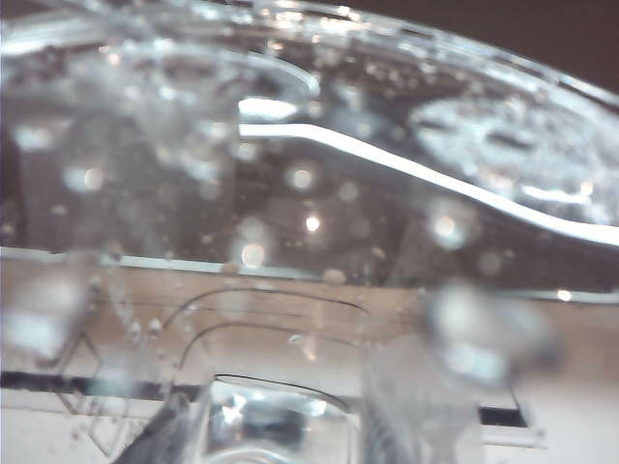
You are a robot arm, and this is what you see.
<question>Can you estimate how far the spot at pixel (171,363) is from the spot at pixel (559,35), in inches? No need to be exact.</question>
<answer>about 14 inches</answer>
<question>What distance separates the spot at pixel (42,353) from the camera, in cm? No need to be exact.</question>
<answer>about 34 centimetres</answer>
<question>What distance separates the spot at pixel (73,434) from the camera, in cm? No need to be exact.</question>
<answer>about 28 centimetres</answer>
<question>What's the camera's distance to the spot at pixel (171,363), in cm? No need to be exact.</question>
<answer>about 34 centimetres</answer>
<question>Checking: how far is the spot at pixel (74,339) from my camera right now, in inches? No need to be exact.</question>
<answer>about 14 inches</answer>
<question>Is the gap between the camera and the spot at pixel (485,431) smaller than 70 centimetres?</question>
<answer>yes</answer>
